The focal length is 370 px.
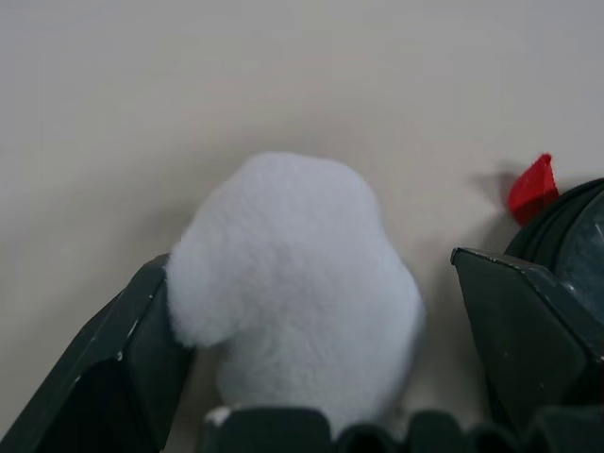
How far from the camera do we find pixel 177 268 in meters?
0.071

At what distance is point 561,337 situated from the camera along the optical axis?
62 millimetres

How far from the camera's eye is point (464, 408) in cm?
8.9

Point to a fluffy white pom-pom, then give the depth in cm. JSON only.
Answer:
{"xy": [297, 284], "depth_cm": 6.9}

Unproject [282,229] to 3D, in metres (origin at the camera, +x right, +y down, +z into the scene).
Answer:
(-0.004, 0.000, 0.071)

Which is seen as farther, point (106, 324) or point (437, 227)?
point (437, 227)

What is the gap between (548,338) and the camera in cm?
6.4

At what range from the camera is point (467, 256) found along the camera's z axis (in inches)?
3.70

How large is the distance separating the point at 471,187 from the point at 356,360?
0.276 ft

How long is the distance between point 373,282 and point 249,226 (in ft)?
0.088

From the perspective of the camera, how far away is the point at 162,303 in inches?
2.63

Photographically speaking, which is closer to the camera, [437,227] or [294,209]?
[294,209]

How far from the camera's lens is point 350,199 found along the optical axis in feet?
0.267

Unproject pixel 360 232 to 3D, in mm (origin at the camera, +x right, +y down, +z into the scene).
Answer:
(12, 1, 78)

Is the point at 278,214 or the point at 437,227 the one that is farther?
the point at 437,227

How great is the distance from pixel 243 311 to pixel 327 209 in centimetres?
2.7

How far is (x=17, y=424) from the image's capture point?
53 millimetres
